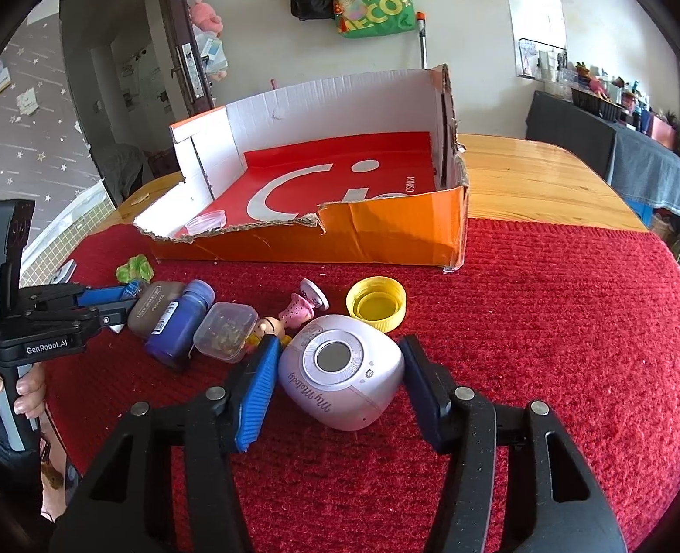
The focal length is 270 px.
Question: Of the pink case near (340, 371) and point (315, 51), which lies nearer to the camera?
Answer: pink case near (340, 371)

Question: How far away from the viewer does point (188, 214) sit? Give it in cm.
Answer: 27.1

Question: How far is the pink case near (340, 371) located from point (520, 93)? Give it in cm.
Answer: 142.2

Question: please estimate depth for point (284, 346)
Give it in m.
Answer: 0.128

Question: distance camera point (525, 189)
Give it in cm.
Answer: 22.1

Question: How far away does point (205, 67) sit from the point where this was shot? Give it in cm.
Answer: 73.6

